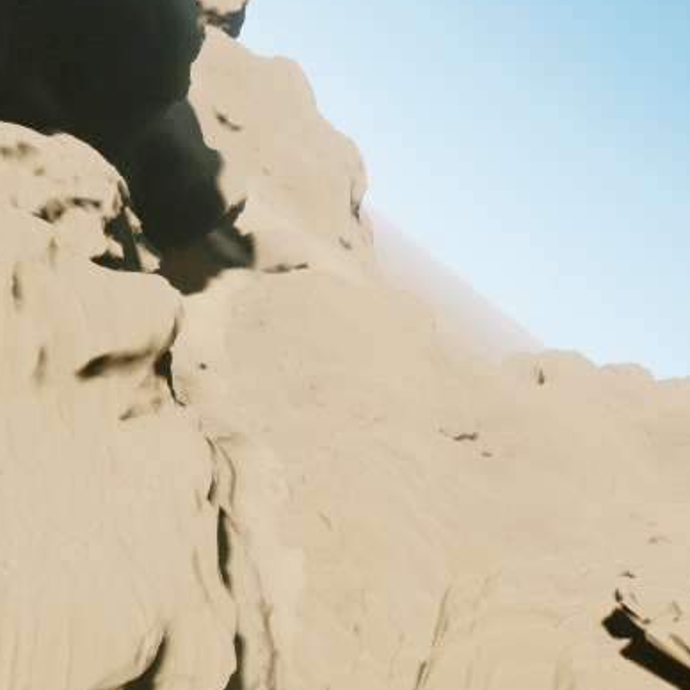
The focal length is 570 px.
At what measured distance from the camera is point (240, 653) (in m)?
31.4

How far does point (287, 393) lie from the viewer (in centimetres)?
5232

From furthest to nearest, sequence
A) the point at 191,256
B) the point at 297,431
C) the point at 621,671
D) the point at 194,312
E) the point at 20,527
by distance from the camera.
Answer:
the point at 191,256, the point at 194,312, the point at 297,431, the point at 20,527, the point at 621,671

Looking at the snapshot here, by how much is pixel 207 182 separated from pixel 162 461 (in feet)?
164

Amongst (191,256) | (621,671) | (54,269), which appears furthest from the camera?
(191,256)

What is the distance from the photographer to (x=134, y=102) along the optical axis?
56.5m

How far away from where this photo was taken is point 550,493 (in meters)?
39.4

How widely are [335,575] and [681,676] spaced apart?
24354 millimetres

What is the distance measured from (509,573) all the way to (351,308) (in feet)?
142

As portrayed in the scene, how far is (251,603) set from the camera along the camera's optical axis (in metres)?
34.8

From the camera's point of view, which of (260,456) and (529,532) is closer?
(529,532)

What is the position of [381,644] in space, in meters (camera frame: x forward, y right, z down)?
(32.19, 2.12, 15.85)

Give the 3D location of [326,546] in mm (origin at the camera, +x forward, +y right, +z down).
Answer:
(38855, -1030, 12936)

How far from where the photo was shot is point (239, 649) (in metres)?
31.5

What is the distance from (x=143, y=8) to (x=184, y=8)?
16.9 ft

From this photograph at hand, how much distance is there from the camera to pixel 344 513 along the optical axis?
1529 inches

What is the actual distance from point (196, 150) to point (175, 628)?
61918 mm

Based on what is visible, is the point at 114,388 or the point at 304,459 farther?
the point at 304,459

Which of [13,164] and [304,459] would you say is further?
[304,459]

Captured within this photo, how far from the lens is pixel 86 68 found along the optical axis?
52.0 metres

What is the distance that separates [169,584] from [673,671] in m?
18.0

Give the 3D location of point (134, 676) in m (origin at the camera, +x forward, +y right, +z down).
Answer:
(21.34, -7.08, 11.18)

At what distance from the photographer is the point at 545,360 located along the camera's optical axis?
2503 inches
